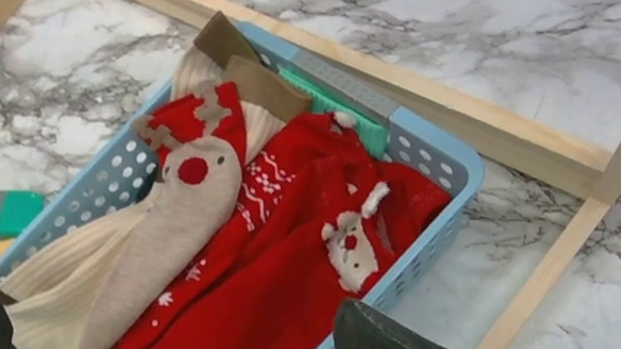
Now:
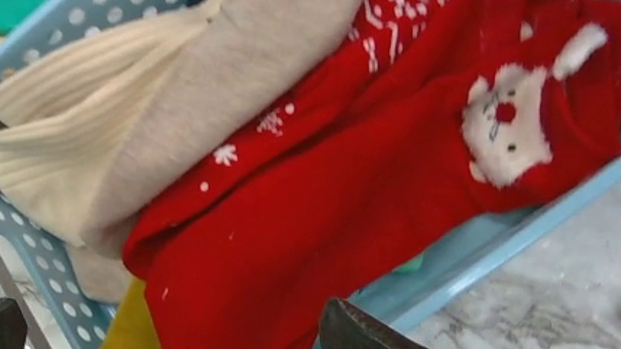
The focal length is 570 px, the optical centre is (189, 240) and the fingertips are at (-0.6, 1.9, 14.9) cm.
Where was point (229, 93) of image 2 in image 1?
[162, 258]
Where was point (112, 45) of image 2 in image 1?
[85, 236]
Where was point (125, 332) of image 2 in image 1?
out of view
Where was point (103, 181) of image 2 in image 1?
[85, 329]
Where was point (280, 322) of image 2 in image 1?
out of view
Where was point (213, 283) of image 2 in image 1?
out of view
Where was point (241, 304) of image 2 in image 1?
out of view
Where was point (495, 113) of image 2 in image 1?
[345, 244]
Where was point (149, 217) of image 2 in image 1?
out of view
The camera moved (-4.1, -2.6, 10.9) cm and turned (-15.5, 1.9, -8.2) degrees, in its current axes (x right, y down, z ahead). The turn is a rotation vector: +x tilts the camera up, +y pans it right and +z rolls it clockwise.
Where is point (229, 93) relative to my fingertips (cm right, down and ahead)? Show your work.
Same point in image 1: (162, 258)
Lens distortion: small
Without the rotation = (162, 258) rotated by (15.5, -1.9, 8.2) degrees = (151, 96)
Shift in x = 151 − 229 = -78 px
Pixels from centre = 151 − 189 = -38 px
Depth = (focal length × move right − pixels from centre × move ahead) / shift = (570 × (-4.1) − (-38) × 10.9) / (-78) = (-2337 − (-414.2)) / (-78) = -1922.8 / (-78) = 24.7 cm
Right of the camera = (x − centre x) × depth / focal length = (229 − 189) × 24.7 / 570 = 1.7 cm
Down from the camera = (y − centre y) × depth / focal length = (93 − 240) × 24.7 / 570 = -6.4 cm
Offset = (right, down, depth) − fingertips = (1.7, -6.4, 24.7) − (-0.6, 1.9, 14.9) = (2.3, -8.3, 9.8) cm
Between the fingers? no
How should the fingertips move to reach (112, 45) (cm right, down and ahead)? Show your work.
Same point in image 1: (85, 236)
Lens distortion: small
Without the rotation = (85, 236) rotated by (15.5, -1.9, 8.2) degrees = (73, 60)
Shift in x = 73 − 112 = -39 px
Pixels from centre = 73 − 189 = -116 px
Depth = (focal length × move right − pixels from centre × move ahead) / shift = (570 × (-4.1) − (-116) × 10.9) / (-39) = (-2337 − (-1264.4)) / (-39) = -1072.6 / (-39) = 27.5 cm
Right of the camera = (x − centre x) × depth / focal length = (112 − 189) × 27.5 / 570 = -3.7 cm
Down from the camera = (y − centre y) × depth / focal length = (45 − 240) × 27.5 / 570 = -9.4 cm
Offset = (right, down, depth) − fingertips = (-3.7, -9.4, 27.5) − (-0.6, 1.9, 14.9) = (-3.1, -11.3, 12.6) cm
Between the fingers? no
